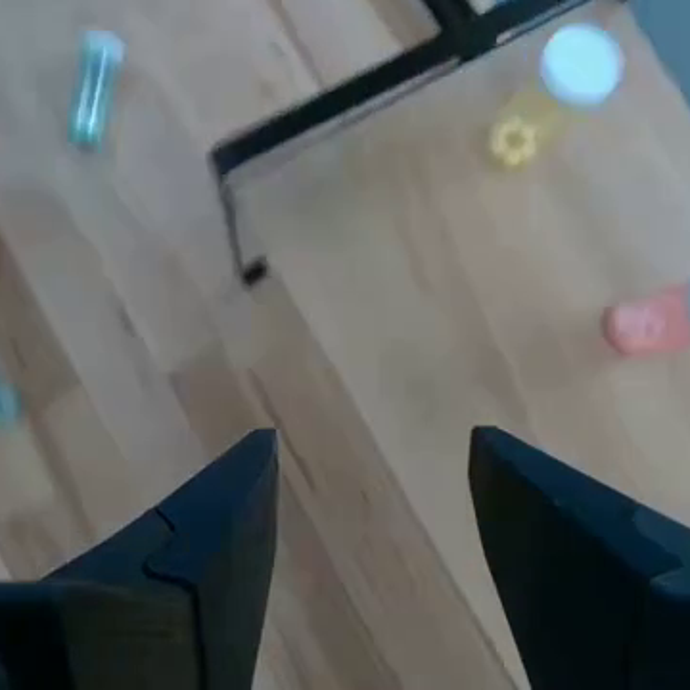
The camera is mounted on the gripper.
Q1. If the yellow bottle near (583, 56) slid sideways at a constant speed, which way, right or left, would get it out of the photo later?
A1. left

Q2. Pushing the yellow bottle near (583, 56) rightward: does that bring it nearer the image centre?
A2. no

